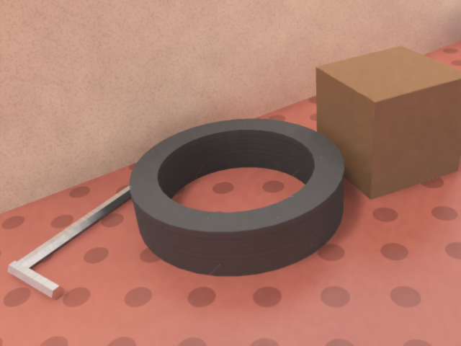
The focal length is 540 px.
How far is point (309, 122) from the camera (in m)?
0.34
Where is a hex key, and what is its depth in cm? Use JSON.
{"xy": [60, 241], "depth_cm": 25.5}
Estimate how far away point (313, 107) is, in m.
0.36
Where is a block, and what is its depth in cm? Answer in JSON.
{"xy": [391, 118], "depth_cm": 24.6}
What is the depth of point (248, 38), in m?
0.33
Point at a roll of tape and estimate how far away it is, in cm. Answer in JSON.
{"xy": [245, 231], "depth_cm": 21.6}
